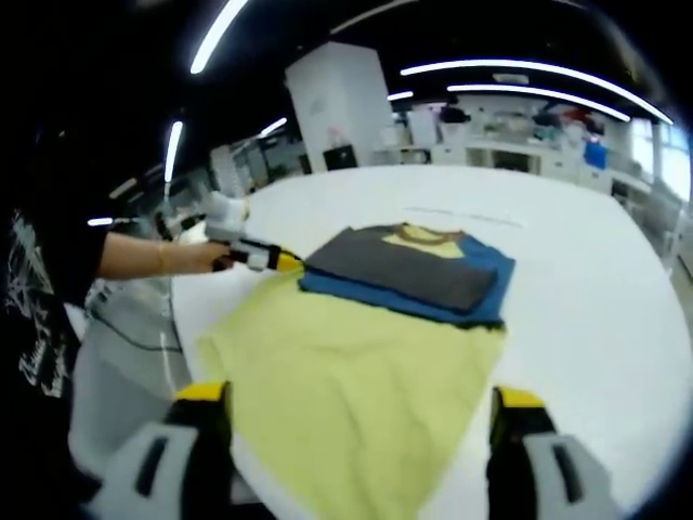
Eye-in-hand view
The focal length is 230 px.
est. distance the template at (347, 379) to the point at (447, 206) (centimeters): 46.1
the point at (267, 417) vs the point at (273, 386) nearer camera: point at (267, 417)
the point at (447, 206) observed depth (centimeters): 50.0
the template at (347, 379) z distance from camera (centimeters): 20.9
